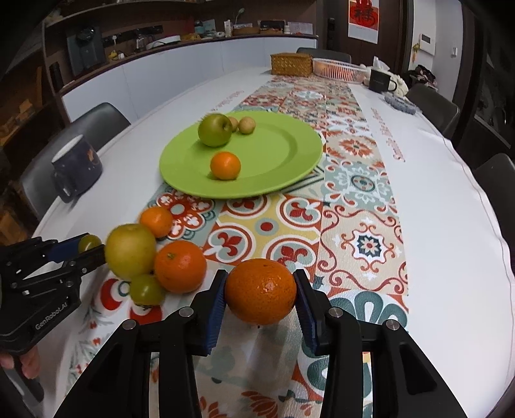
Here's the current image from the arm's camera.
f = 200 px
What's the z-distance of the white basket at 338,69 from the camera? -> Depth: 59.1 centimetres.
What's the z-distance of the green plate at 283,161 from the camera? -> Somewhere near 23.8 centimetres.
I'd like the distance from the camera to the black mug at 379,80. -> Maybe 51.9 centimetres.
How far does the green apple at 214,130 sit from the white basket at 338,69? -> Best guess: 72.2 centimetres.
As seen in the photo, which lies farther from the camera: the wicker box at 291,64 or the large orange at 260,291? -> The wicker box, by depth.
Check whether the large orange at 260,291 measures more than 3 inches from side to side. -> No.
